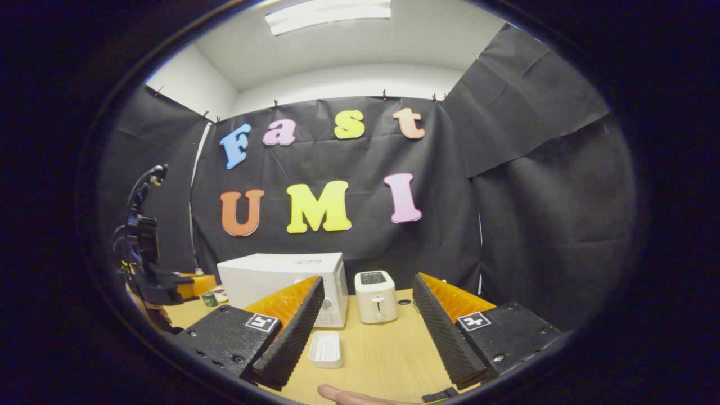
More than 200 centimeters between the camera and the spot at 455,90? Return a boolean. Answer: false
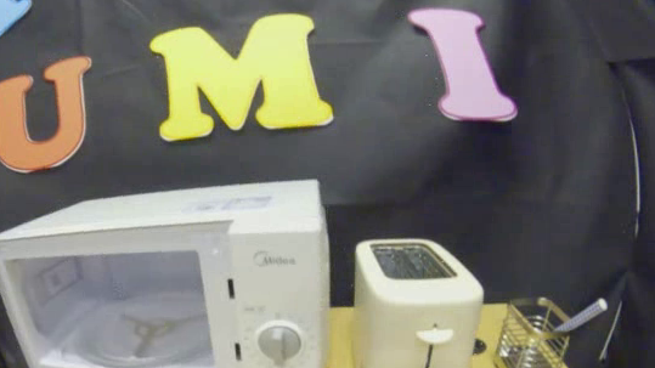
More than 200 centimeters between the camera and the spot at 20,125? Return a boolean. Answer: false
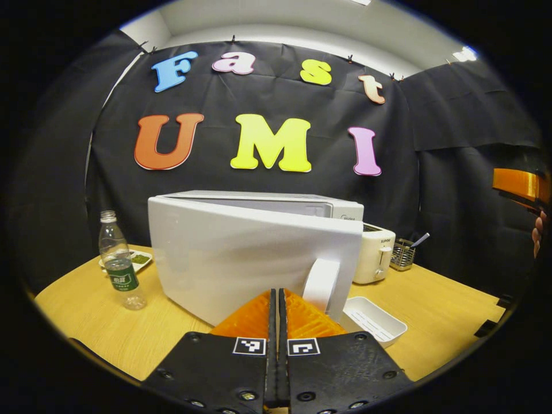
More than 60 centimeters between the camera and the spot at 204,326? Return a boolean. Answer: false
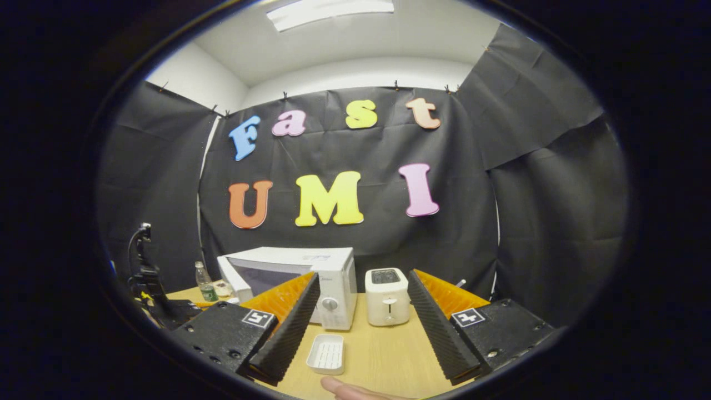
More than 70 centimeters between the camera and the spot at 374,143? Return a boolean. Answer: true
